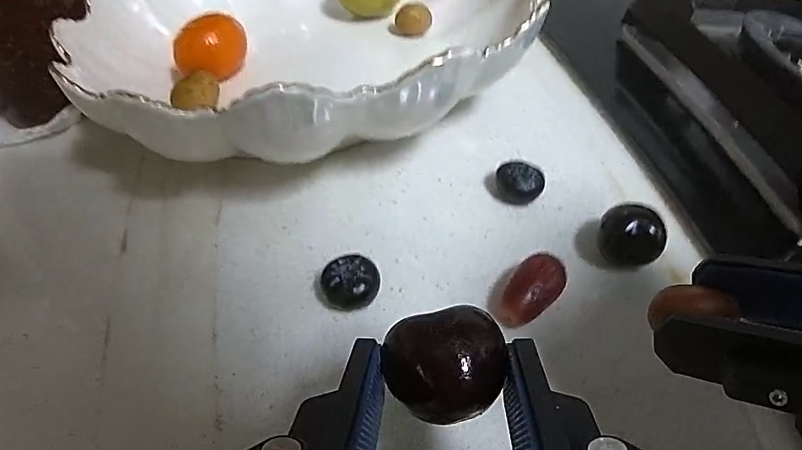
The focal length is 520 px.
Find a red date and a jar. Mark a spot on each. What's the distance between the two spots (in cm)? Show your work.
Red date: at (534, 287), depth ≈ 18.4 cm
Jar: at (19, 12), depth ≈ 20.6 cm
Offset across the image ≈ 31.2 cm
Depth offset = 20.6 − 18.4 = 2.2 cm
Distance = √(offset across the image² + depth offset²) = √(31.2² + 2.2²) = 31.3 cm
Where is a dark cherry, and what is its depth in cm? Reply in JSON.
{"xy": [445, 363], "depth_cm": 10.6}
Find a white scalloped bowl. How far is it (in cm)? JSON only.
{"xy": [314, 130], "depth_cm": 18.6}
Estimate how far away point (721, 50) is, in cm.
24.7
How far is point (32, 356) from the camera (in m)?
0.16
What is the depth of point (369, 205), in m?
0.23
